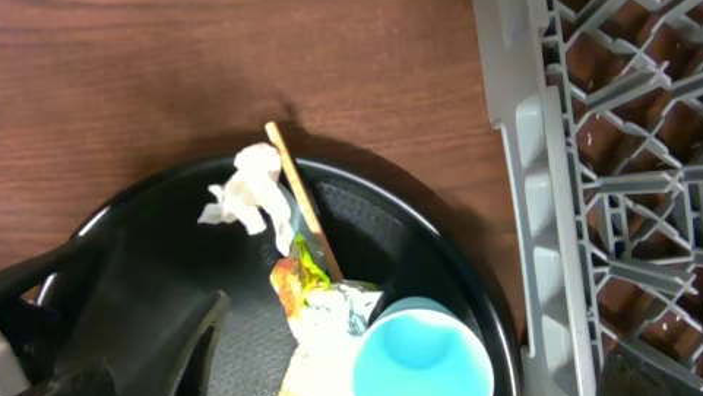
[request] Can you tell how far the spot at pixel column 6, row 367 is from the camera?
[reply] 0.169 m.
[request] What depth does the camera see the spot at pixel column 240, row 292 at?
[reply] 0.344 m.
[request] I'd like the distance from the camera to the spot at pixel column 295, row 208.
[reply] 0.313 m.
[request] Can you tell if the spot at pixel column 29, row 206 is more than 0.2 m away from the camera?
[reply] Yes.
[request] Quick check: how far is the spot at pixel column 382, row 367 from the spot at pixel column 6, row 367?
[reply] 0.197 m.
